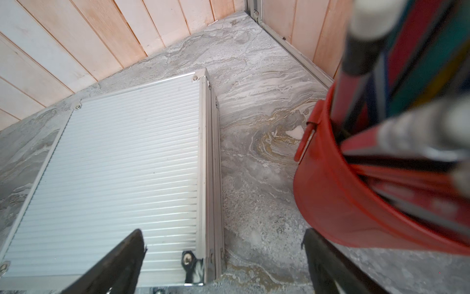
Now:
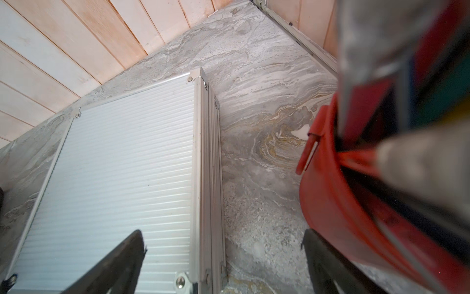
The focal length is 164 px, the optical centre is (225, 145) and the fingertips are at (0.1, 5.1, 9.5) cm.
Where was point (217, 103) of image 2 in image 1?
[217, 103]
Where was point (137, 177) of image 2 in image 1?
[143, 165]
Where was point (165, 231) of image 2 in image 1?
[171, 214]
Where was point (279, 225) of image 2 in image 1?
[275, 215]
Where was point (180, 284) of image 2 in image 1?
[186, 261]
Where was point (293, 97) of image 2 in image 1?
[287, 102]
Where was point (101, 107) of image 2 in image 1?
[104, 100]
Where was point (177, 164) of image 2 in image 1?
[183, 153]
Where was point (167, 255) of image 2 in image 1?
[174, 236]
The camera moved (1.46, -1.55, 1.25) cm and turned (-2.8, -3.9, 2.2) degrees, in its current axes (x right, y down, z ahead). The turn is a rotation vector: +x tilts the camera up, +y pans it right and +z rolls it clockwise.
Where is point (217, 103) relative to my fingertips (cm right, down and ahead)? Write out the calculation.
Match in image 1: (217, 103)
Lens distortion: small
Corrected for the turn = (217, 103) rotated by (2.8, 3.9, -2.2) degrees = (226, 95)
Shift in x = 226 − 217 = 9 px, too small to triangulate
Depth ≈ 23.9 cm
Right of the camera ≈ -1.2 cm
Down from the camera ≈ -5.6 cm
Offset = (right, down, depth) − fingertips = (-1.2, -5.6, 23.9) − (0.1, 5.1, 9.5) = (-1.3, -10.7, 14.4) cm
If I closed now, would that point be between the fingertips? no
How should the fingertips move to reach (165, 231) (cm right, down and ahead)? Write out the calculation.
Match in image 1: (171, 214)
Lens distortion: small
Corrected for the turn = (171, 214) rotated by (2.8, 3.9, -2.2) degrees = (186, 205)
Shift in y = 205 − 231 = -26 px
Pixels from centre = 205 − 145 = 60 px
Depth = (focal length × move down − pixels from centre × move ahead) ÷ shift = (164 × (-1.55) − 60 × 1.25) ÷ (-26) = (-254.2 − 75) ÷ (-26) = -329.2 ÷ (-26) = 12.7 cm
Right of the camera ≈ -4.6 cm
Down from the camera ≈ 6.2 cm
Offset = (right, down, depth) − fingertips = (-4.6, 6.2, 12.7) − (0.1, 5.1, 9.5) = (-4.7, 1.1, 3.2) cm
If I closed now, would that point be between the fingertips? no
